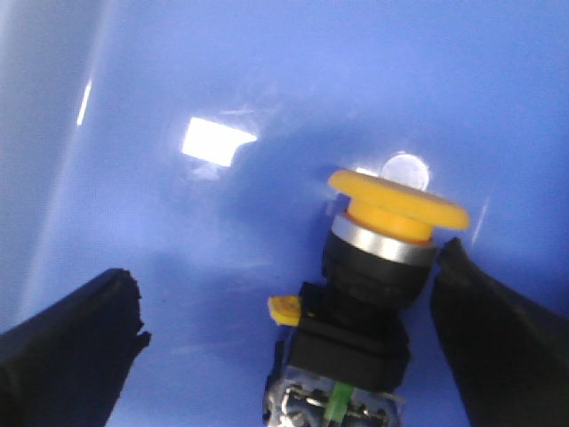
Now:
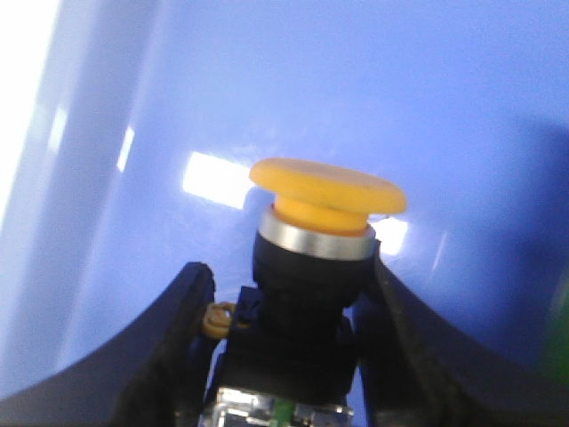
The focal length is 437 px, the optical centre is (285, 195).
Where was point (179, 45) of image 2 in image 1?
out of view
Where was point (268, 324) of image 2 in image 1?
on the gripper
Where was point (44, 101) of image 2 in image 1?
out of view
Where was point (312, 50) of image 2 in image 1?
out of view
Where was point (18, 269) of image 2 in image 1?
out of view
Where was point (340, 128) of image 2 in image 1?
[357, 83]
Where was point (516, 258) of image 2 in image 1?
out of view
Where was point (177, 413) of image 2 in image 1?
on the gripper
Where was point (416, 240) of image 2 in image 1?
hidden
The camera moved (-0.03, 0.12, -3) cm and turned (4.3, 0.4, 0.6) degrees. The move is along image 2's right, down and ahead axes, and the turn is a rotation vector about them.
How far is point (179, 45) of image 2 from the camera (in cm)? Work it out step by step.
Same point in image 1: out of view, so can't triangulate
Depth ≈ 17.5 cm
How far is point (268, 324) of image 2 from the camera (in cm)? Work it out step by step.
Same point in image 1: it moves with the camera, so can't triangulate
Depth ≈ 8.2 cm
